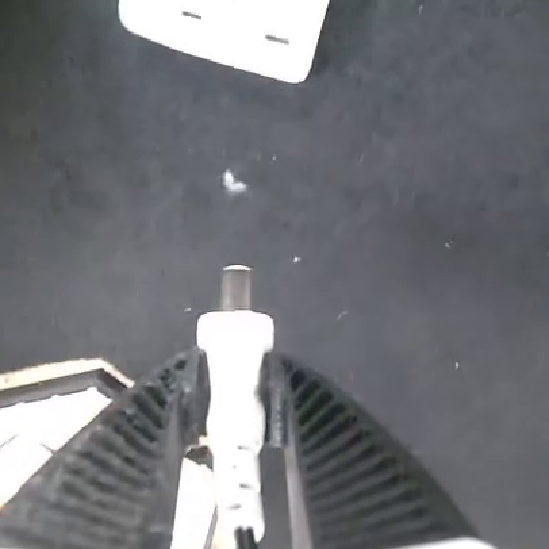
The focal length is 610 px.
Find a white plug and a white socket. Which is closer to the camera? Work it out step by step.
White plug: at (234, 327), depth ≈ 13.0 cm
White socket: at (225, 14), depth ≈ 15.8 cm
Compare the depths: 13.0 < 15.8
Answer: white plug
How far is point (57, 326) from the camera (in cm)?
21.6
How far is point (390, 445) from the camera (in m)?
0.10
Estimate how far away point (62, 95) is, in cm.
17.5
